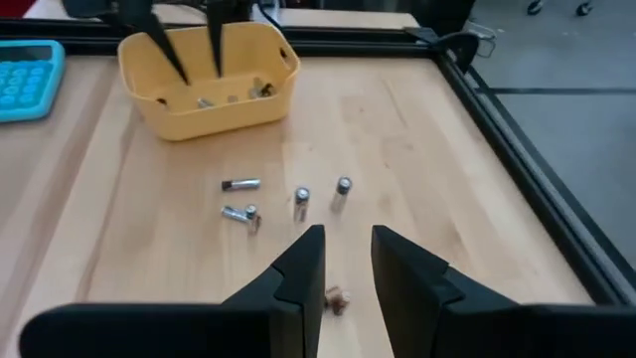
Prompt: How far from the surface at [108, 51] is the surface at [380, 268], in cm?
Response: 57.2 cm

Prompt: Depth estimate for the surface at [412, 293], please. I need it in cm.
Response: 7.1 cm

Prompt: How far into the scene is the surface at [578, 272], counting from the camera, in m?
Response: 0.336 m

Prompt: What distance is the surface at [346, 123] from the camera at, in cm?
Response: 45.4 cm

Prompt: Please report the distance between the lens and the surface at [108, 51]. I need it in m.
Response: 0.491 m

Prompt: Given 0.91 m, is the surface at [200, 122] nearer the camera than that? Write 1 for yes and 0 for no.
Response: 1

